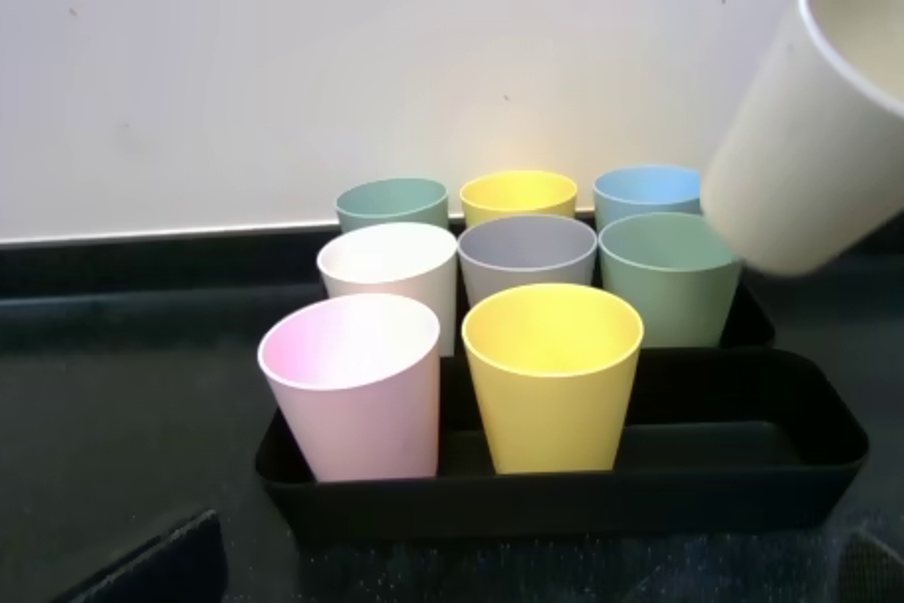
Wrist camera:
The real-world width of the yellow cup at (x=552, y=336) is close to 63 mm.
